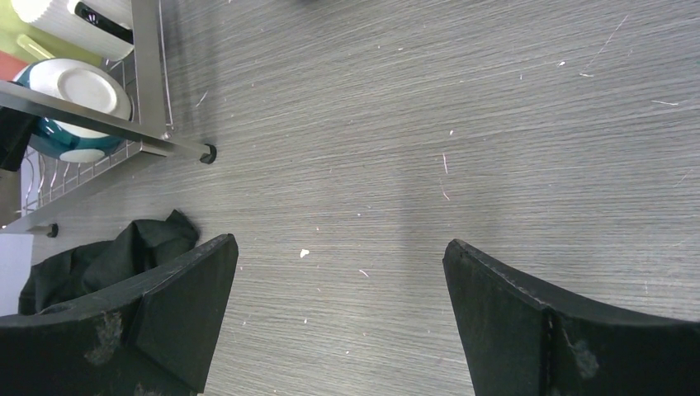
**Question:** If you push the ribbed white mug sideways from its right side, as seen from the camera, does it move away from the gripper or toward the gripper?
A. toward the gripper
B. away from the gripper
**Answer:** B.

**Question:** Which of the image's two halves, left or right, should you print if you want the black cloth at (93,266) out of the print?
A. right
B. left
**Answer:** A.

